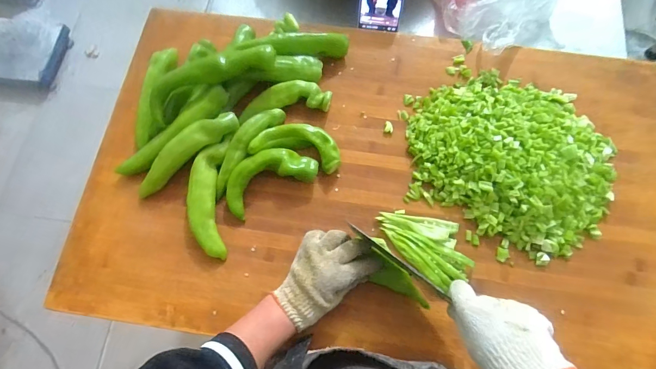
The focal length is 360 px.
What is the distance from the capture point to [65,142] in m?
1.637

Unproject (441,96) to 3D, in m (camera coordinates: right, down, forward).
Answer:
(0.189, -0.147, 0.593)

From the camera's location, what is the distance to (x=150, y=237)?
55.4 centimetres

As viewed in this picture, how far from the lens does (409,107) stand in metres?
0.597

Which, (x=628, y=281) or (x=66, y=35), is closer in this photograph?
(x=628, y=281)

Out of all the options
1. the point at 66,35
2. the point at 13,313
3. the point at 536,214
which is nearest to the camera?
the point at 536,214

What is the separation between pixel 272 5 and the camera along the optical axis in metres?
0.713

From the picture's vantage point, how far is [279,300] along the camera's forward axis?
1.531ft

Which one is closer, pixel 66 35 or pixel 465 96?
pixel 465 96

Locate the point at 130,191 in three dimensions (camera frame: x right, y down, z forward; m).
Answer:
(-0.321, 0.011, 0.580)

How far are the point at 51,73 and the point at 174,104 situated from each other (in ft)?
4.787

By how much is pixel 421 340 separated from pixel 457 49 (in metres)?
0.488

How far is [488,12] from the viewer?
638mm

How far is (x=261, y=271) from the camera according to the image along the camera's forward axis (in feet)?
1.747

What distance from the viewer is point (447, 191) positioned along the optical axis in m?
0.540

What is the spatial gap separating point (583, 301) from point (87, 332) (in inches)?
59.07

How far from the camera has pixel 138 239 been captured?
0.557 meters

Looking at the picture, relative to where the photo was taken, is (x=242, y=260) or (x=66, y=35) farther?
(x=66, y=35)

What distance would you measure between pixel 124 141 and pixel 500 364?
0.637 meters

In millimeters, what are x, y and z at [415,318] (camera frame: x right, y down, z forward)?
(123, 187, 499)

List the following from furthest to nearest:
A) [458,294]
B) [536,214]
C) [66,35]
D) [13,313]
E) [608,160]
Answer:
[66,35]
[13,313]
[608,160]
[536,214]
[458,294]

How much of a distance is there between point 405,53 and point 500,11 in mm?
185

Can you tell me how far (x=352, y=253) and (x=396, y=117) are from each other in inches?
9.87
